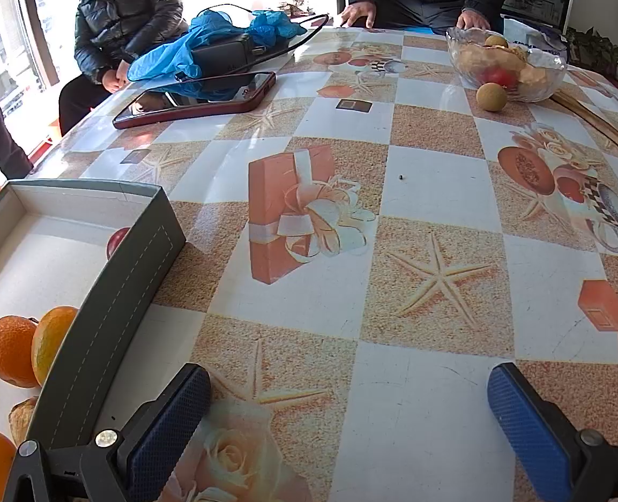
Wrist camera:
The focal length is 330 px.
Between the point at (169,318) and the box @ (104,316), the more distant from the lens is the point at (169,318).
The distance between the lens and the point at (453,206) is 157 mm.
Between the point at (521,193) and the point at (80,176), the one that lies farther from the camera is the point at (80,176).
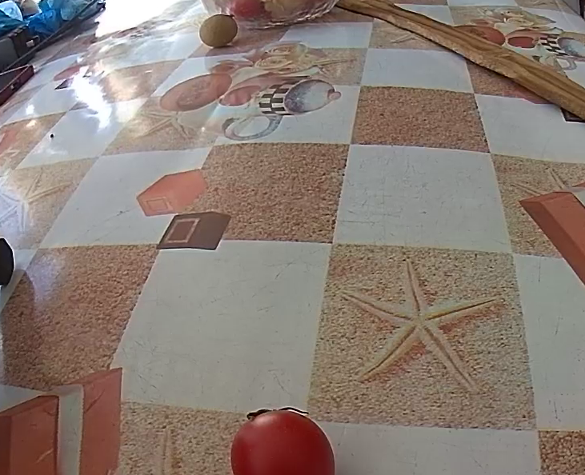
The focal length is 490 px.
Between the patterned table @ (426,197) and the red tomato @ (283,463), the more distant from the lens is the patterned table.
The distance between the lens and the point at (133,413) is 128 mm.
Between the point at (490,373) and the point at (438,111), the one that lies farther from the camera is the point at (438,111).
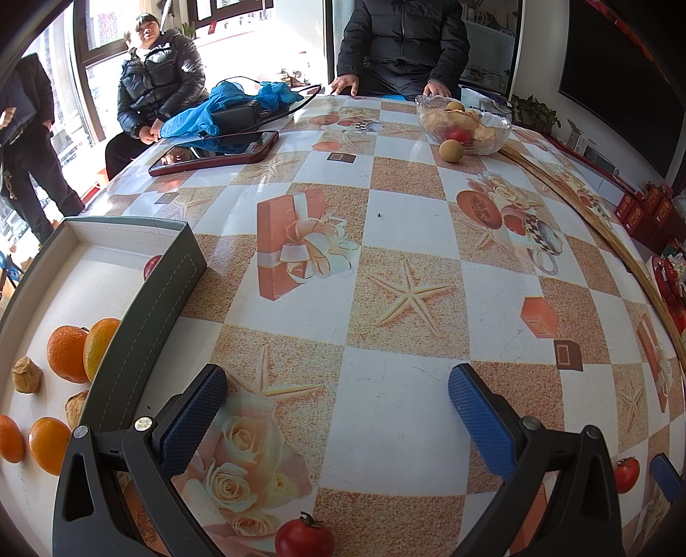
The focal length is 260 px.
Between the point at (370,231) and the open box @ (172,283), the more distant from the lens is the point at (370,231).
The distance between the lens and the brownish round fruit @ (451,151) is 221 mm.
Between the point at (487,334) and the point at (299,475), the one that lies farther from the camera is the point at (487,334).
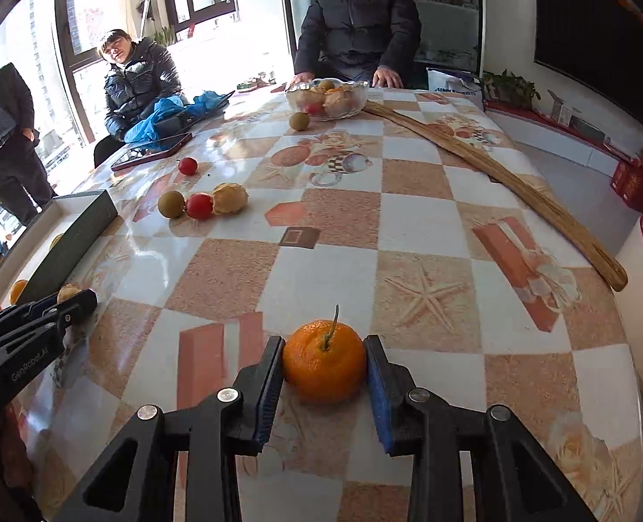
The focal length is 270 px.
Between the long wooden strip @ (492,171) and the point at (191,138), the more distant from the lens is the point at (191,138).
The distance between the lens and the point at (219,290) is 159 mm.
Between the point at (240,343) and the point at (165,428), the one that lies farther from the camera is the point at (240,343).
